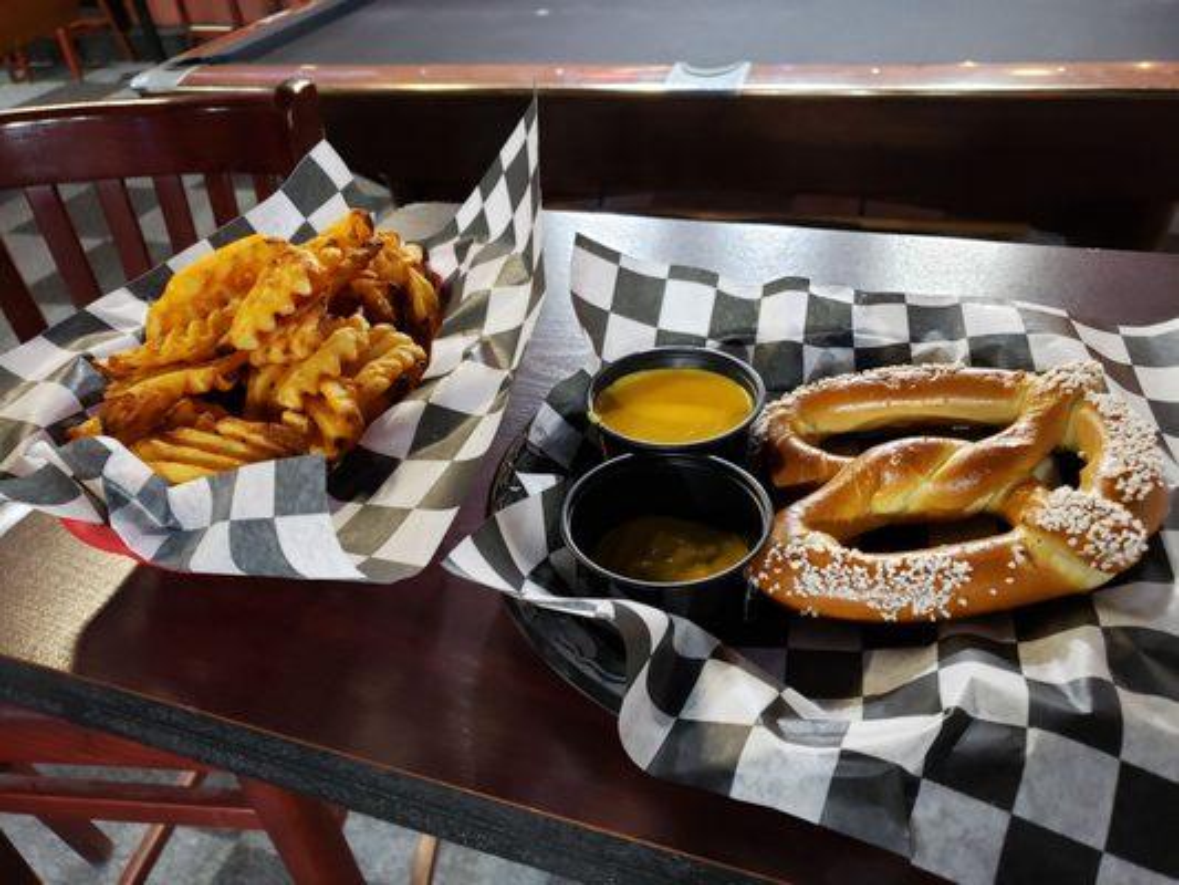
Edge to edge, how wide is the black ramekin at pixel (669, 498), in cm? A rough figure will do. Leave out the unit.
7
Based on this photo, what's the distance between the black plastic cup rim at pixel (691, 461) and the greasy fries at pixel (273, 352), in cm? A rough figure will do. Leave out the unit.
17
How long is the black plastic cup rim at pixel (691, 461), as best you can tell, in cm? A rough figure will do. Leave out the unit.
8
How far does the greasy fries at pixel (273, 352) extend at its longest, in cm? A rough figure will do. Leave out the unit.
16
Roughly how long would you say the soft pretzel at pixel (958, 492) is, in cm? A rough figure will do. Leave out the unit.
14
